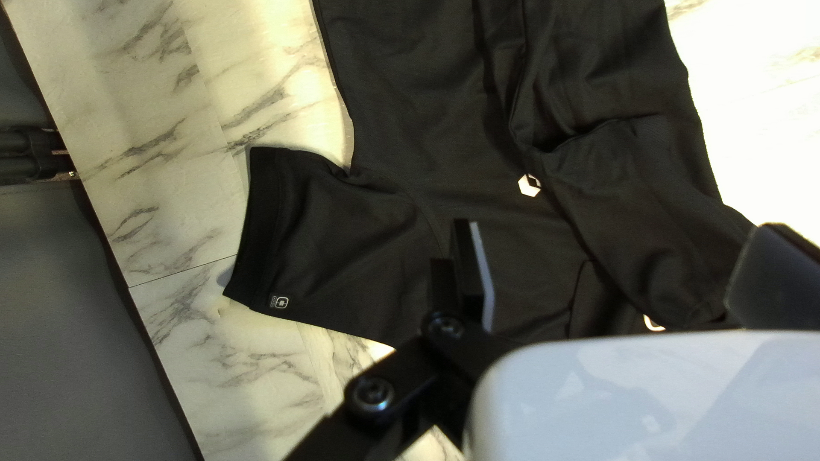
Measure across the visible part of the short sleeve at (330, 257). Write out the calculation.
Real span: about 15.1 cm
Endpoints: (314, 325), (351, 177)
Apparent span = sqrt((351 - 314)^2 + (325 - 177)^2) = 153 px
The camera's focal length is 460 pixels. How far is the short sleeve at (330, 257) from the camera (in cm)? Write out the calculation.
Distance = focal length * real span / apparent span = 460 * 15.1 / 153 = 45.4 cm
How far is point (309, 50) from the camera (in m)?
0.411
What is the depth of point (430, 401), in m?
0.098
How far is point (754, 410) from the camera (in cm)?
6.5
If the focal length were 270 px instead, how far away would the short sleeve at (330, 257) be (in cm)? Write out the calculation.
Distance = focal length * real span / apparent span = 270 * 15.1 / 153 = 26.6 cm
